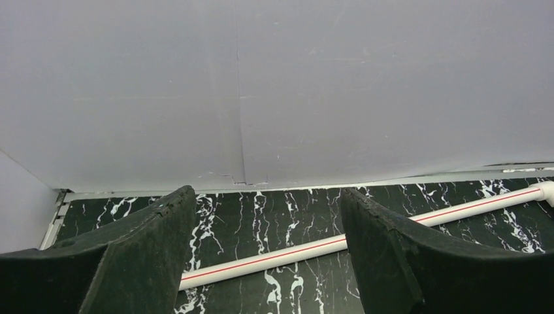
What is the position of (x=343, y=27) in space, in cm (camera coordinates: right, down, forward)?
(8.4, -15.5, 33.0)

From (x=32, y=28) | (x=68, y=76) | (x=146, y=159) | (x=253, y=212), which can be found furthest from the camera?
(x=253, y=212)

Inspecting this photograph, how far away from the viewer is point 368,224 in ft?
0.35

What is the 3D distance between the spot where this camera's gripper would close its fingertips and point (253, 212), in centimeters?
40.4

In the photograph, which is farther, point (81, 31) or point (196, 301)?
point (196, 301)

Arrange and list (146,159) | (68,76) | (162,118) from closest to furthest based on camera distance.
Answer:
1. (68,76)
2. (162,118)
3. (146,159)

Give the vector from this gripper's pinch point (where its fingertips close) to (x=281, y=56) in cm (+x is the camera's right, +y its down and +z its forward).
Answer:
(1.5, -14.7, 20.4)

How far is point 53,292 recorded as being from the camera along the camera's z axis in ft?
0.18

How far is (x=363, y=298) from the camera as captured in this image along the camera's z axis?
4.46 inches

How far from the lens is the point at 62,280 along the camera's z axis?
2.13 inches

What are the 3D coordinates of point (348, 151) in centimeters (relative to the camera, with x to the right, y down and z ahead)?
(14.0, -1.5, 51.6)

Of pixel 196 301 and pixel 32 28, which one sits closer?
pixel 32 28

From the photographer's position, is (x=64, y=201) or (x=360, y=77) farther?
(x=64, y=201)

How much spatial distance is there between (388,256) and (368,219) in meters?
0.02

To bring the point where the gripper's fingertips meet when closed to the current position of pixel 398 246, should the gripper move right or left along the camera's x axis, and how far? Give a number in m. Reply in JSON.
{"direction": "right", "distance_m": 0.039}

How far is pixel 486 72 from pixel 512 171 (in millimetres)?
324

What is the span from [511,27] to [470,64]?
2.24 inches

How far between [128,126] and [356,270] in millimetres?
418

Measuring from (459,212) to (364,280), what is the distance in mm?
529

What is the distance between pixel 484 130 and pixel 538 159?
8.94 inches

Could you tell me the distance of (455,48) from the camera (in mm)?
369

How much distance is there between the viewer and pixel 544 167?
0.61 metres

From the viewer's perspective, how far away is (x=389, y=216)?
9.8cm

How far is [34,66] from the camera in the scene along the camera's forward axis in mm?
345

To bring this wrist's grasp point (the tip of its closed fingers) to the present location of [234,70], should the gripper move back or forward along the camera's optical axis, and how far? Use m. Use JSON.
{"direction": "forward", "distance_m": 0.215}

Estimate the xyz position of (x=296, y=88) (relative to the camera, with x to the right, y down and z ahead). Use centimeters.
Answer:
(3.4, -9.9, 39.5)

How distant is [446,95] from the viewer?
43.3 cm
